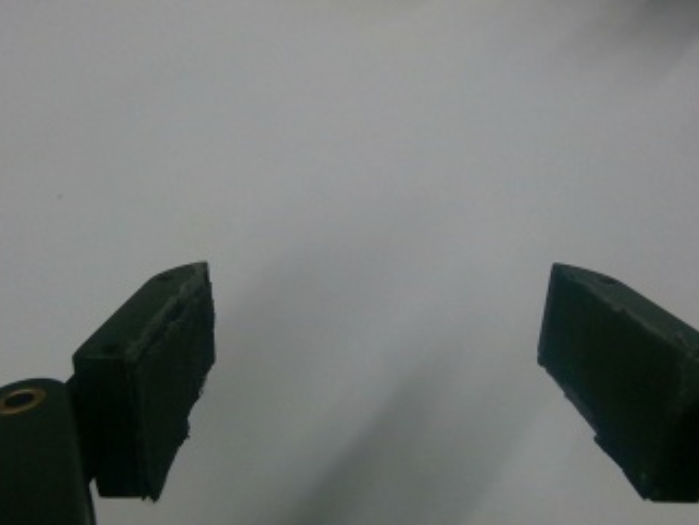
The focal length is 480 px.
> Depth to pixel column 518, row 169, please. Give it in millimeters. Digits only.
226
> Depth-wise, which is further back, pixel column 468, row 447 or pixel column 512, row 270?
pixel column 512, row 270
> 500mm: is pixel column 3, row 165 farther than that from the camera? Return a boolean.
False
> Does pixel column 158, row 449 or pixel column 51, row 189 sit farther from the camera?
pixel column 51, row 189
> In this picture, how far from the camera is pixel column 459, row 184 (millimeters)? Digits only.
219
